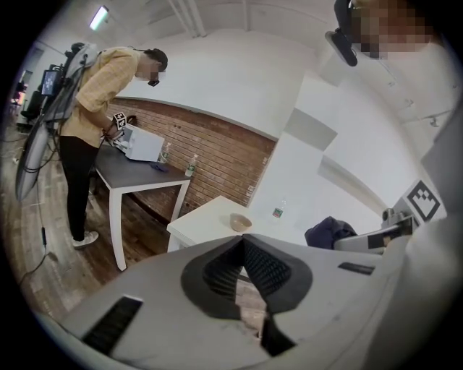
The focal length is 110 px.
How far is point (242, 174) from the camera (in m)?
1.031
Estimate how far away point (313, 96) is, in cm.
59.3
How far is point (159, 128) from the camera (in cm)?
109.6
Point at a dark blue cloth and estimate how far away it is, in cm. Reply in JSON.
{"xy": [330, 230], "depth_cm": 12.3}
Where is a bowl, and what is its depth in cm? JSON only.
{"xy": [240, 224], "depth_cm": 46.5}
